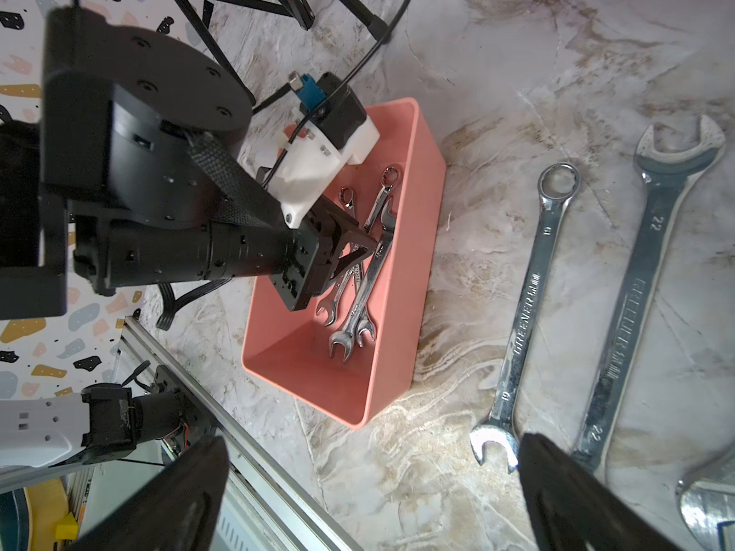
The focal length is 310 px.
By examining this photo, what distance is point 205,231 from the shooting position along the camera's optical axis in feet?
0.601

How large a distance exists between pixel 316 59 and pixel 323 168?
305 mm

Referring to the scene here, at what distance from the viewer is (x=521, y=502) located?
0.229 metres

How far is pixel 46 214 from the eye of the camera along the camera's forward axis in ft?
0.441

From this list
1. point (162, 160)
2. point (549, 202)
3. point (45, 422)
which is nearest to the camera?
point (162, 160)

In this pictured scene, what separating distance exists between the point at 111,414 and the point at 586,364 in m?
0.555

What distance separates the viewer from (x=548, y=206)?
0.780ft

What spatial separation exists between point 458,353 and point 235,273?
7.48 inches

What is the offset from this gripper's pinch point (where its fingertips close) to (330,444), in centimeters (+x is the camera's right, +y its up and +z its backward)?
(-4.2, -12.1, -24.2)

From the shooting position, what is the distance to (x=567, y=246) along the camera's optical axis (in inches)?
9.09

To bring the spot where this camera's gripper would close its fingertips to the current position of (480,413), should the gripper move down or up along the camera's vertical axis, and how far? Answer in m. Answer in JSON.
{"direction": "down", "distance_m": 0.056}

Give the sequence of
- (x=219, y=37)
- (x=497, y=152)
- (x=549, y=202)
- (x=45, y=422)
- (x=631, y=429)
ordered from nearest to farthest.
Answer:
(x=631, y=429) → (x=549, y=202) → (x=497, y=152) → (x=45, y=422) → (x=219, y=37)

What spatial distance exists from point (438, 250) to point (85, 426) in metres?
0.473

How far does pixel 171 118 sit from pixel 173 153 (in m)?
0.014

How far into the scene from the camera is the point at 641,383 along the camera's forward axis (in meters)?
0.198

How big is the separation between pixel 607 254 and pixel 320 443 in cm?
32.0

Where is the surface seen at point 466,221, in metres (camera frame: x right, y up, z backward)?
(0.090, 0.046, -0.278)

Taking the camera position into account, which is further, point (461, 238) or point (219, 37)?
point (219, 37)

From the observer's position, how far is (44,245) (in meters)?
0.139

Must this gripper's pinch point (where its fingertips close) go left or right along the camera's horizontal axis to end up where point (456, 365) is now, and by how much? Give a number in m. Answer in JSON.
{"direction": "right", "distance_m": 0.076}

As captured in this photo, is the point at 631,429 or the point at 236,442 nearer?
the point at 631,429

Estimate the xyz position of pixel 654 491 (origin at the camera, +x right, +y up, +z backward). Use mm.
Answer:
(180, -126, -189)

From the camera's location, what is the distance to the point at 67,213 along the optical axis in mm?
141

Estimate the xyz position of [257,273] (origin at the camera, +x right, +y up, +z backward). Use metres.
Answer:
(-0.079, 0.001, -0.224)

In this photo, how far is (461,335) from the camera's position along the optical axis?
0.884 feet

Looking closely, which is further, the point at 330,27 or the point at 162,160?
the point at 330,27

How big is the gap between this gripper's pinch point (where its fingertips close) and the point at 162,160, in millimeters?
135
